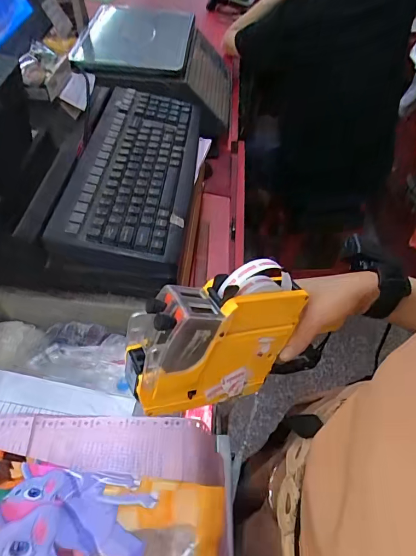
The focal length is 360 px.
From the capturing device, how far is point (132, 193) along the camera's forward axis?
0.49 m

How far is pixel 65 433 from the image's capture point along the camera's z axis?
39.6 centimetres

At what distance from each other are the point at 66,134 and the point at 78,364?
0.32 meters

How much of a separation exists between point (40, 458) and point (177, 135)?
1.611 ft

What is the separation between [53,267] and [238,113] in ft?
4.86

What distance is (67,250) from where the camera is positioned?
1.412 ft

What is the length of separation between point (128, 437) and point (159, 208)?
0.28 m

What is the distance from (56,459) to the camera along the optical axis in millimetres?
380

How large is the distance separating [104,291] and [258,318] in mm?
243

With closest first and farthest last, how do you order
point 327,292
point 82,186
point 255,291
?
point 255,291
point 327,292
point 82,186

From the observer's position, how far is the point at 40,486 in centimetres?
32.1

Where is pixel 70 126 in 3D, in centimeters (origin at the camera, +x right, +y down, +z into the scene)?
(-19.9, -22.0, 53.0)

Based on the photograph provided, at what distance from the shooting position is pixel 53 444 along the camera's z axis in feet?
1.27

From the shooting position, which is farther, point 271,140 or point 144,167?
point 271,140

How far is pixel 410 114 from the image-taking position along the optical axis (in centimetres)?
139.1

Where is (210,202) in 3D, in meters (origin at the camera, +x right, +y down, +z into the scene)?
(0.005, -0.168, 0.807)

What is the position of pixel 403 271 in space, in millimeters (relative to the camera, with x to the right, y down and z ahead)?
(760, -27, 1418)

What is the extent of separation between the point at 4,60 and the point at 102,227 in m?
0.20

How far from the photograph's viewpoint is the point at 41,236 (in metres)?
0.42

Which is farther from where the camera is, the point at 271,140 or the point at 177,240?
the point at 271,140

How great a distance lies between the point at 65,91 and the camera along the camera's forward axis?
0.55 m

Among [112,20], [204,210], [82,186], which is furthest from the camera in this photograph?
[112,20]

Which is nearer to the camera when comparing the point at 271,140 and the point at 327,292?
the point at 327,292
